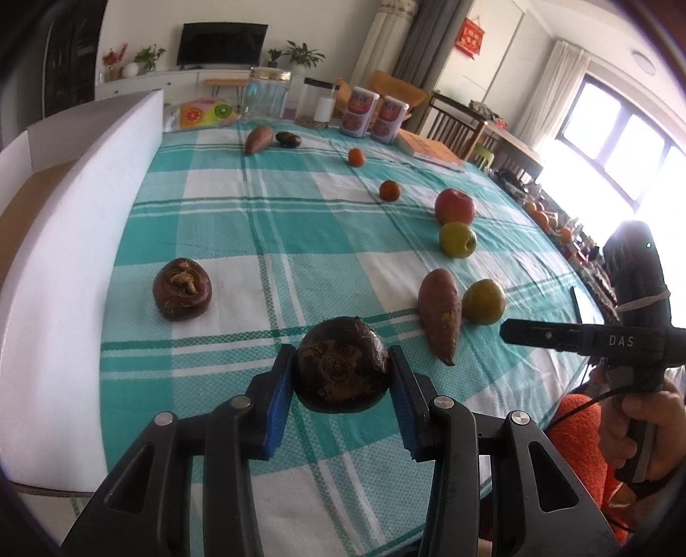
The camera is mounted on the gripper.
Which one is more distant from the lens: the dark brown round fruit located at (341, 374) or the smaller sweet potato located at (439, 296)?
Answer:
the smaller sweet potato
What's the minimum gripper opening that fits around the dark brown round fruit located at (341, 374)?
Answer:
~1.4 inches
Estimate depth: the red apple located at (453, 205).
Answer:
~13.8 inches
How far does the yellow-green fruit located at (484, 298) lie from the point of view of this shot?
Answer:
~9.3 inches
